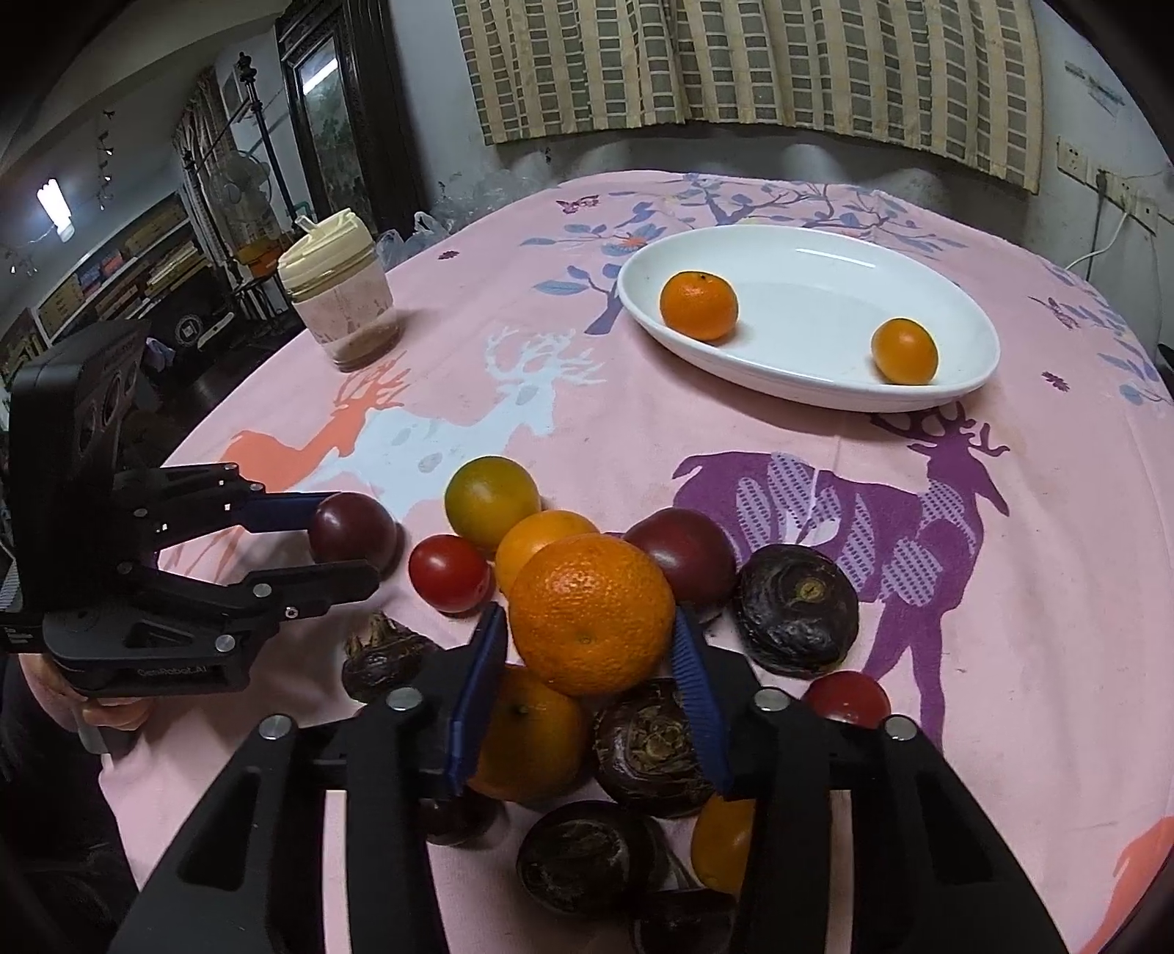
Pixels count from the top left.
**Question:** Give me the width of the large orange, please.
**Answer:** about 4.2 centimeters

**Question:** Along the viewing direction, how far away is the plum?
**Answer:** about 16.8 centimeters

**Question:** Calculate the distance from the plum seen at (352, 530) to the large orange seen at (591, 613).
**Answer:** about 11.7 centimeters

